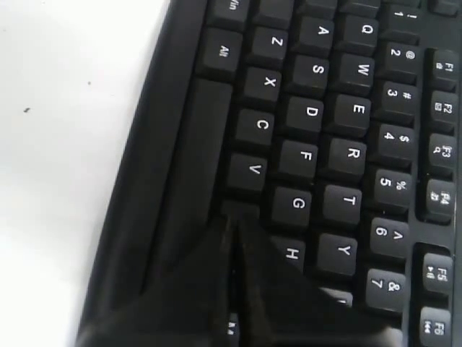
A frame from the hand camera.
| distance from fingertips to the keyboard located at [300, 115] | 6.2 cm |
